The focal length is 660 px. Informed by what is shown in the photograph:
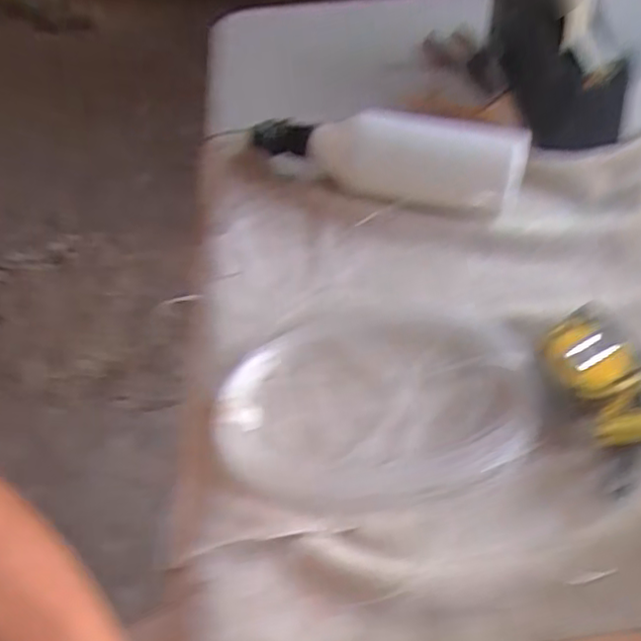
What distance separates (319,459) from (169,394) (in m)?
0.971

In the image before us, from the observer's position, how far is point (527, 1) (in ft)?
2.198

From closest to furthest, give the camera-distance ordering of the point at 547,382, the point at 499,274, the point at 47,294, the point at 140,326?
the point at 547,382, the point at 499,274, the point at 140,326, the point at 47,294

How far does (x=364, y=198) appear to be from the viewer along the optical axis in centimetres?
57.4

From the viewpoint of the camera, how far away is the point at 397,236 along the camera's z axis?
547mm

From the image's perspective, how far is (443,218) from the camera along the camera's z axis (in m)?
0.546

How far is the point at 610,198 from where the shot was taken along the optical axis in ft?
1.821

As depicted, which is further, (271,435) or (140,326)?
(140,326)

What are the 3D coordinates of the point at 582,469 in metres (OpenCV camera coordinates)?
(0.167, 0.095, 0.410)

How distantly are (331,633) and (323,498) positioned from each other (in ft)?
0.260

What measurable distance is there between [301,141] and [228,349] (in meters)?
0.193

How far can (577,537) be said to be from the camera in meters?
0.379

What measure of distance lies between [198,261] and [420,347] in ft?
0.682

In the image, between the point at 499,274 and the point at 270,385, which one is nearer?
the point at 270,385

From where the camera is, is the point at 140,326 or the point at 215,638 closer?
the point at 215,638

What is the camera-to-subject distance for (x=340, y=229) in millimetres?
561

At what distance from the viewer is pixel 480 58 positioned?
68.8cm

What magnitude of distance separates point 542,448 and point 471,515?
0.066 metres

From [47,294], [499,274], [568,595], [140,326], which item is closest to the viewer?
[568,595]

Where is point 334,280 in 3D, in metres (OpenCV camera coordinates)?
(0.012, -0.032, 0.528)

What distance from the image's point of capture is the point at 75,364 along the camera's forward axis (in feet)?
4.828

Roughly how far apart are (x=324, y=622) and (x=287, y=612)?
0.022 meters

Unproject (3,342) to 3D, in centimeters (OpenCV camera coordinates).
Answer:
(-69.8, 4.9, 147.9)
